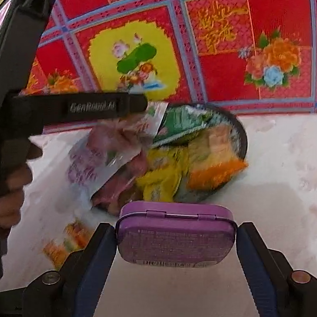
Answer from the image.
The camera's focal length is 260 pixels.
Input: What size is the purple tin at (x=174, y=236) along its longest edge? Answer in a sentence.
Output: It's 5.4 cm long.
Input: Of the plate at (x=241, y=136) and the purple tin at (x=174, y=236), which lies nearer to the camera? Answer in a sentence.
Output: The purple tin is closer to the camera.
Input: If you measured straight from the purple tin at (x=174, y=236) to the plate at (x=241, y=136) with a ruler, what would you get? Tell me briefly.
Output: approx 16.0 cm
